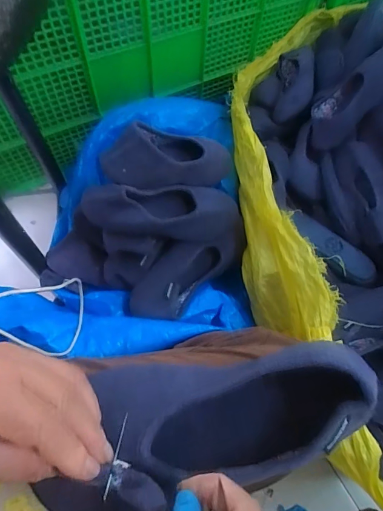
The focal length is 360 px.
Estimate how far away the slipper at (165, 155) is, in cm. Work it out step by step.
Edges: (108, 149), (226, 176)
Physical span across the view: about 19.2 cm
Apparent span = sqrt((226 - 108)^2 + (176 - 149)^2) = 121 px
Depth = focal length * physical span / apparent span = 360 * 19.2 / 121 = 57.1 cm
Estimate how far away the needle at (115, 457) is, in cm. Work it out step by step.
Edges: (127, 416), (105, 500)
Physical span across the view: about 5.7 cm
Apparent span = sqrt((127 - 105)^2 + (500 - 416)^2) = 87 px
Depth = focal length * physical span / apparent span = 360 * 5.7 / 87 = 23.6 cm
